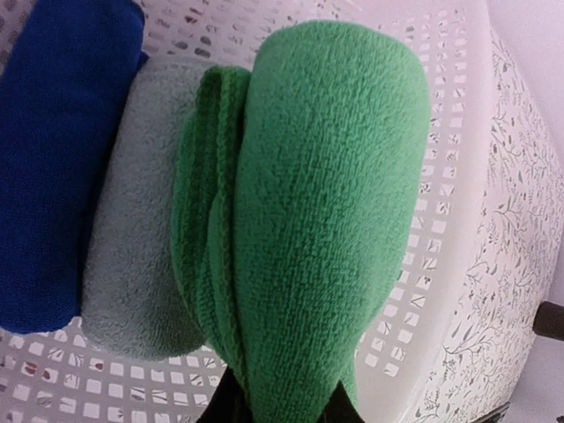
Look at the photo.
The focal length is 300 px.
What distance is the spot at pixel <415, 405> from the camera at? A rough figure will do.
12 inches
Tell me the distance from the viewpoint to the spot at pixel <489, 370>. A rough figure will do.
17 inches
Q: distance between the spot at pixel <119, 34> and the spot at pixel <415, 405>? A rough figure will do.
19 inches
